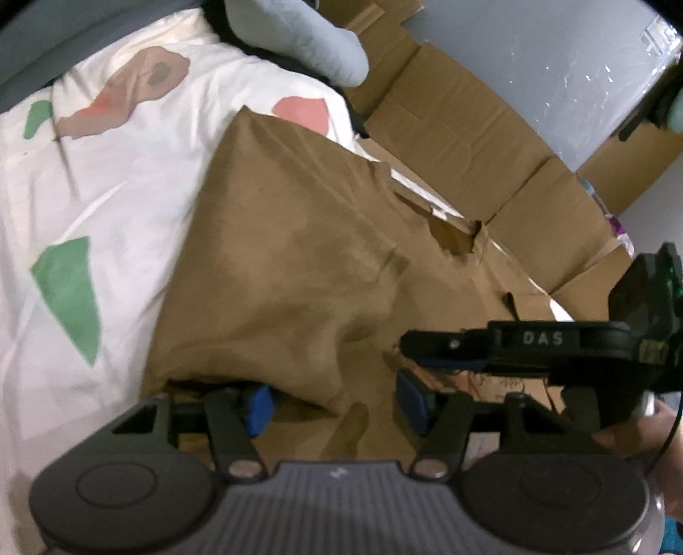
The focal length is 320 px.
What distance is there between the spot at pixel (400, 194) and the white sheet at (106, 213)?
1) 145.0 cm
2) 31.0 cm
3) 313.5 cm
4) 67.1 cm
2) 31.0 cm
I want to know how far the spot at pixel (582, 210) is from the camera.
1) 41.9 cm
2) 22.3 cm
1) 41.9 cm
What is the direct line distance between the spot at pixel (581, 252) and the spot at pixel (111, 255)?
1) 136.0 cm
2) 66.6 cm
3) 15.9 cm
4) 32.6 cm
2) 66.6 cm
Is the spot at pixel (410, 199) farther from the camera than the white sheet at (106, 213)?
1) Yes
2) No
1) Yes
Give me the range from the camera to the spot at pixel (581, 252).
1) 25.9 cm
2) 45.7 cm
2) 45.7 cm
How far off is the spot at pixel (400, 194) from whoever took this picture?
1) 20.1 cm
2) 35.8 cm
2) 35.8 cm
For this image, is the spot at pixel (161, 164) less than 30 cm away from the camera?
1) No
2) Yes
2) Yes
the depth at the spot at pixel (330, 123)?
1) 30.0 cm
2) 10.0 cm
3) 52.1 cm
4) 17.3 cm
1) 30.0 cm
